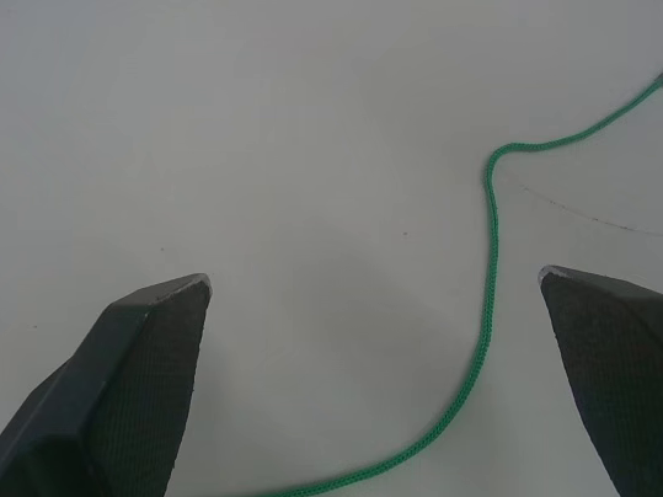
How far from the camera would you say the point at 426,454 is?
=> 12.7 centimeters.
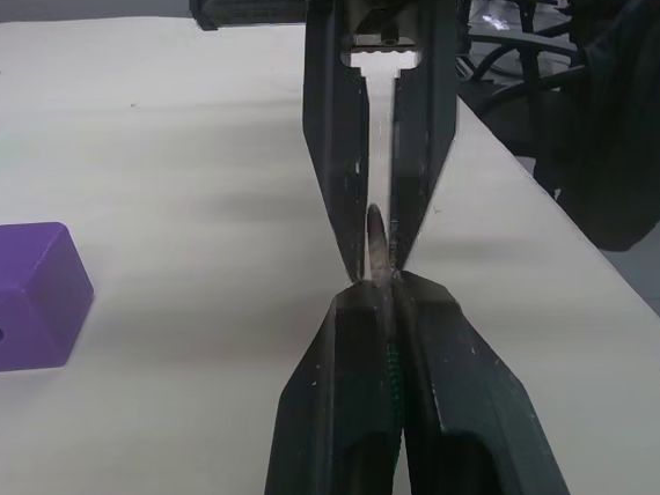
How far from the camera would you say the loose purple block at 20,298 is?
=> 11.3 centimeters.
